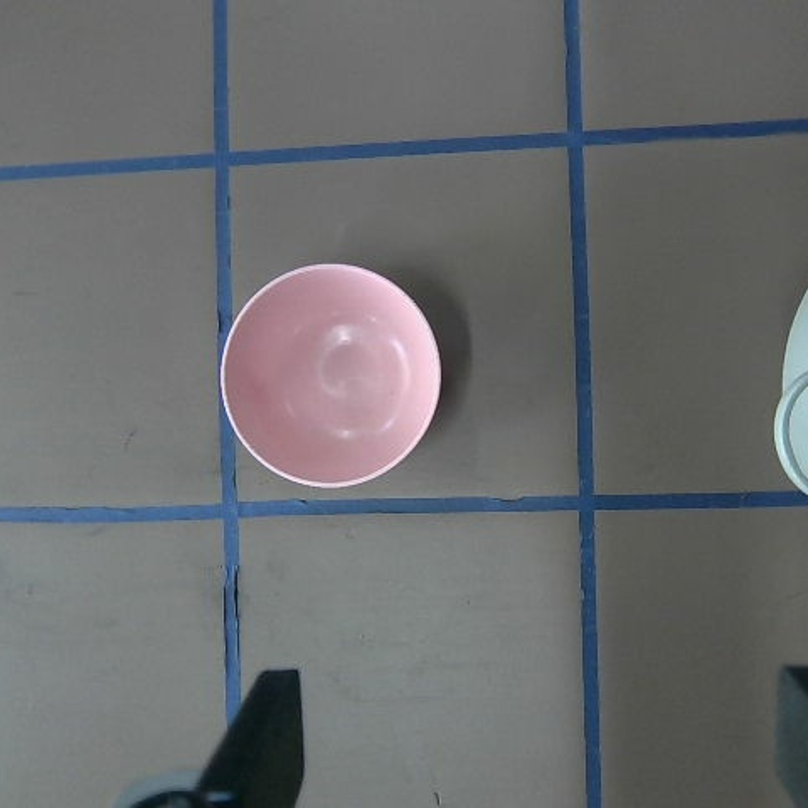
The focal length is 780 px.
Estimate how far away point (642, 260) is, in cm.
50.6
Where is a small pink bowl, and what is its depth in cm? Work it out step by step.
Pixel: (329, 374)
Endpoints: (330, 265), (330, 487)
Apparent span = 487 − 265 = 222 px
Real span ≈ 13.4 cm
Distance = focal length × real span / apparent span = 780 × 13.4 / 222 = 47.1 cm
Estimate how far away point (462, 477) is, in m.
0.515
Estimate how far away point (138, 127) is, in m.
0.538
